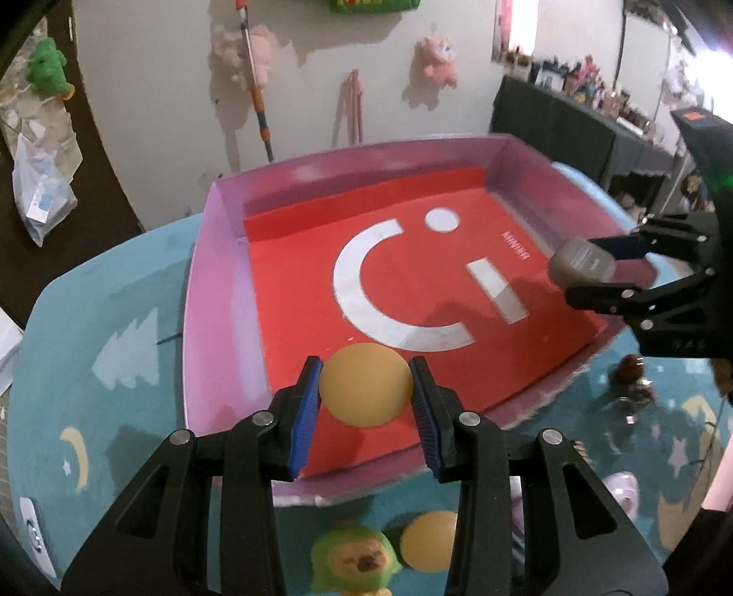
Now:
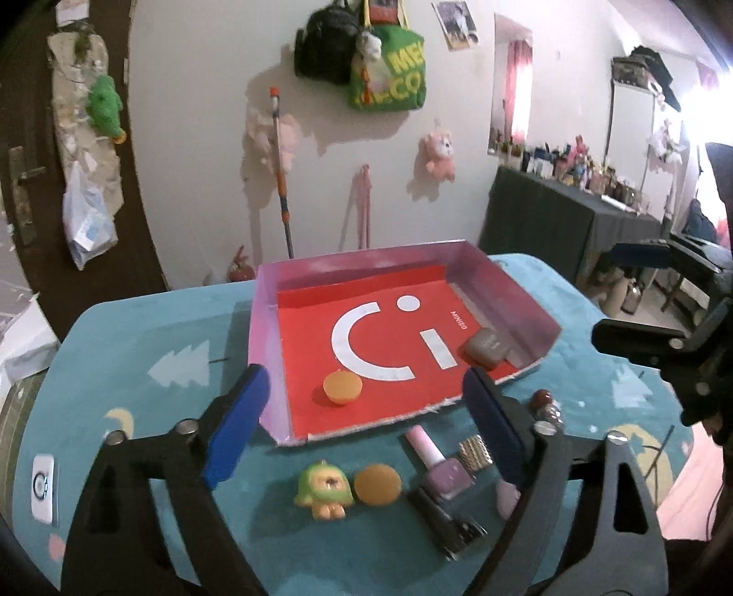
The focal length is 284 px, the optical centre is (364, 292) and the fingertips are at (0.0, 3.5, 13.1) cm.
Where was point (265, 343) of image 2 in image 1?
[231, 299]
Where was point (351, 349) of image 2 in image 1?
[367, 297]
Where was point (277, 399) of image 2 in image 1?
[253, 396]
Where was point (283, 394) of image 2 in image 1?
[263, 385]
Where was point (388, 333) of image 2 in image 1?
[420, 267]
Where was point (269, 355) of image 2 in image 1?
[238, 320]
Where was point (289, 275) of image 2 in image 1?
[261, 191]
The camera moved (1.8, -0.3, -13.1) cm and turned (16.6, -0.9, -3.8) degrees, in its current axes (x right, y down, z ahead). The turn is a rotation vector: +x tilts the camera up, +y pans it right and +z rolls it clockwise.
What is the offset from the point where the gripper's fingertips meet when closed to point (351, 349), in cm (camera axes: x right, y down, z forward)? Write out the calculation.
In image 1: (367, 297)
Lens distortion: small
Without the rotation = (367, 297) rotated by (-16.6, 0.9, 3.8) degrees = (369, 382)
Disparity in y = 382 - 349 = 33 px
Pixels from centre = 382 - 292 = 90 px
Depth = (focal length × move down - pixels from centre × move ahead) / disparity = (284 × (-0.3) - 90 × (-13.1)) / 33 = (-85.2 - (-1179)) / 33 = 1093.8 / 33 = 33.1 cm
Right of the camera = (x - centre x) × depth / focal length = (351 - 364) × 33.1 / 284 = -1.5 cm
Down from the camera = (y - centre y) × depth / focal length = (349 - 292) × 33.1 / 284 = 6.6 cm
Offset = (right, down, depth) - fingertips = (-1.5, 6.6, 33.1) - (0.0, 3.5, 13.1) = (-1.5, 3.1, 20.0) cm
Between the fingers? no
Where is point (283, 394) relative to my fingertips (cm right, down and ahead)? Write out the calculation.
In image 1: (263, 385)
Lens distortion: small
Without the rotation = (263, 385) rotated by (-16.6, 0.9, 3.8) degrees = (243, 479)
Disparity in y = 479 - 394 = 85 px
Pixels from centre = 479 - 292 = 187 px
Depth = (focal length × move down - pixels from centre × move ahead) / disparity = (284 × (-0.3) - 187 × (-13.1)) / 85 = (-85.2 - (-2449.7)) / 85 = 2364.5 / 85 = 27.8 cm
Right of the camera ≈ -8.5 cm
Down from the camera ≈ 10.7 cm
Offset = (right, down, depth) - fingertips = (-8.5, 10.7, 27.8) - (0.0, 3.5, 13.1) = (-8.5, 7.2, 14.7) cm
Between the fingers? no
